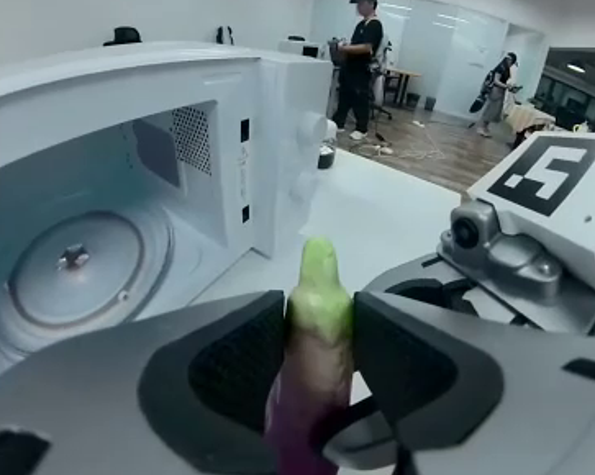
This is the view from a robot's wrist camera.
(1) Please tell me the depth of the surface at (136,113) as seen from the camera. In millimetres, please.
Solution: 126
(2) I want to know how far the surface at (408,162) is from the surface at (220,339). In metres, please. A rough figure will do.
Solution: 2.56
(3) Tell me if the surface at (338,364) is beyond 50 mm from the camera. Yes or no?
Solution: Yes
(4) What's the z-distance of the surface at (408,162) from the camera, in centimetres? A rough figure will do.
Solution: 224
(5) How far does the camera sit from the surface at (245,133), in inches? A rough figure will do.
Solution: 9
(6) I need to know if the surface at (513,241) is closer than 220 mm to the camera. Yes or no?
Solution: Yes
